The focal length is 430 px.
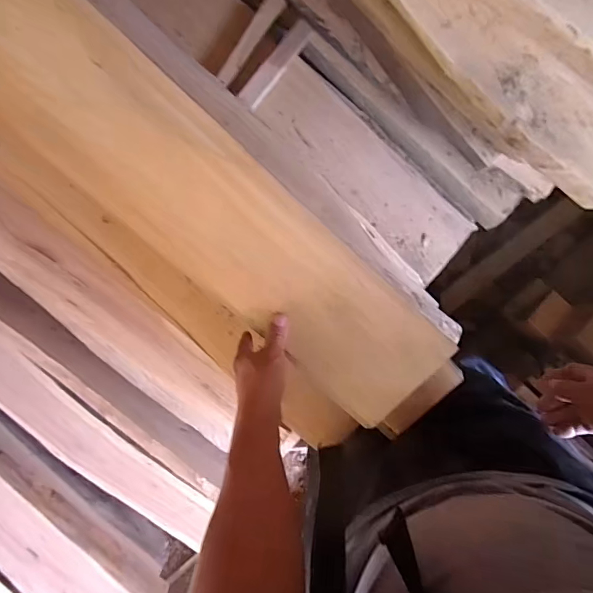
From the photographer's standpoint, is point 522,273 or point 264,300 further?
point 522,273

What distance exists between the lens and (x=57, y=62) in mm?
546

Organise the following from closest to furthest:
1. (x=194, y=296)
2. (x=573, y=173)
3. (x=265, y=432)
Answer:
(x=265, y=432) → (x=573, y=173) → (x=194, y=296)

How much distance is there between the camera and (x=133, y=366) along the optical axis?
102.7 centimetres

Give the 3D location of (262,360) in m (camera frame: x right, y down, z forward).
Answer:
(-0.040, 0.075, 0.508)

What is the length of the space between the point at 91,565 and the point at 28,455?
0.32m

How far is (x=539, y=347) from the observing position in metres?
1.06

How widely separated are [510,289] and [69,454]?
1.31m

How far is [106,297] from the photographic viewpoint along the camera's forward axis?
3.369 feet

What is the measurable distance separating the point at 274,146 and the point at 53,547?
1.07 meters

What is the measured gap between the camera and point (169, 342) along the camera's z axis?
103.4 cm

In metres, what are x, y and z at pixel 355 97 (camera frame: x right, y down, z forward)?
(0.112, -0.376, 0.819)

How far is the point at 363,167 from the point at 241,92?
0.25 m

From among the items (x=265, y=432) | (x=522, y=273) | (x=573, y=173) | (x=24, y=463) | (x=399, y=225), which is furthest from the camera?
(x=522, y=273)

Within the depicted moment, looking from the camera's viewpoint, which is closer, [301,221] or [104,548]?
[301,221]

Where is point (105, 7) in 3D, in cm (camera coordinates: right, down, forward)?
(-29.2, -44.2, 66.3)

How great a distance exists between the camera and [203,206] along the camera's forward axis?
559 mm

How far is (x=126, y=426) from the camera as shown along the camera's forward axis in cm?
101.8

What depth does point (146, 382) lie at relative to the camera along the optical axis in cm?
102.8

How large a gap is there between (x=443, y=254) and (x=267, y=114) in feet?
1.37

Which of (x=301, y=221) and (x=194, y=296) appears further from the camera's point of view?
(x=194, y=296)

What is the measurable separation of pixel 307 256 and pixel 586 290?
988 millimetres

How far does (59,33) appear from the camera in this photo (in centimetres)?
54.2
